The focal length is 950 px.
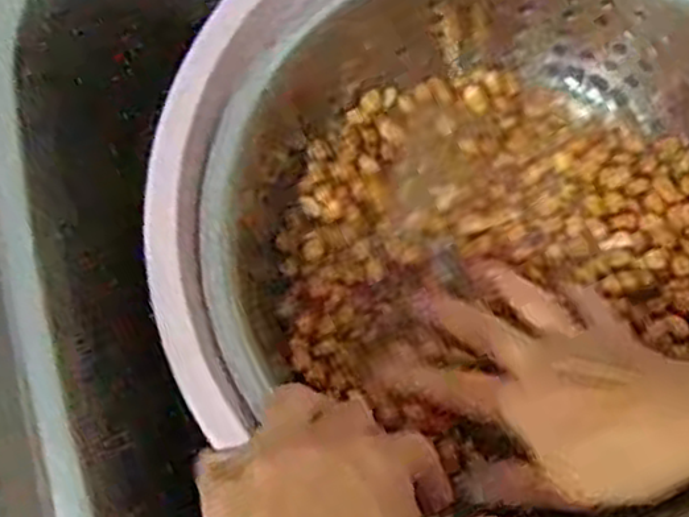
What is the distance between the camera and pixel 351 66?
50.4 centimetres

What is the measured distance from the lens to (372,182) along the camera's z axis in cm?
49.9

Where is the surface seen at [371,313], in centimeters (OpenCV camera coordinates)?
(1.4, 2.7, 47.9)

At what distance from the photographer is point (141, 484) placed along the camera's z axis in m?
0.36

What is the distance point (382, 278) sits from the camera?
48.7cm

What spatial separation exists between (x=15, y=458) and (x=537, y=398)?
8.57 inches

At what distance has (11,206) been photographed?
354mm

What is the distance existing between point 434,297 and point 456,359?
50 mm

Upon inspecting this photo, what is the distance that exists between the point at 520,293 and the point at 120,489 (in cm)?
21.6

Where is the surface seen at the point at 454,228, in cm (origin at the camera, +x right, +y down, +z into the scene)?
(5.9, -1.6, 50.1)

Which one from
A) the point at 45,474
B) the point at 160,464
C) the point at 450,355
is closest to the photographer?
the point at 45,474

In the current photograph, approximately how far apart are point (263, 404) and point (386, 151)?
0.17 m

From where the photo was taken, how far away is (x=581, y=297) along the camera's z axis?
466 mm

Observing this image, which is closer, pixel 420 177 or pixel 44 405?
pixel 44 405

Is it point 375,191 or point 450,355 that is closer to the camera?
point 450,355

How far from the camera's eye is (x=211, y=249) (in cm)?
41.5

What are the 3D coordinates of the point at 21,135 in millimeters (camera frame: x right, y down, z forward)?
(-122, -47, 362)

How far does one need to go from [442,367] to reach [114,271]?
156 millimetres

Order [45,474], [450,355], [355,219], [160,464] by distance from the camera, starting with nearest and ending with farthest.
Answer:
[45,474] < [160,464] < [450,355] < [355,219]

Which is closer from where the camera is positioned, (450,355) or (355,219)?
(450,355)

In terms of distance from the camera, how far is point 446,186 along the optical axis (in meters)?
0.51

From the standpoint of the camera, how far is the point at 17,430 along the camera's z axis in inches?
13.01

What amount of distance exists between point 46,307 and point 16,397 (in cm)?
3.5
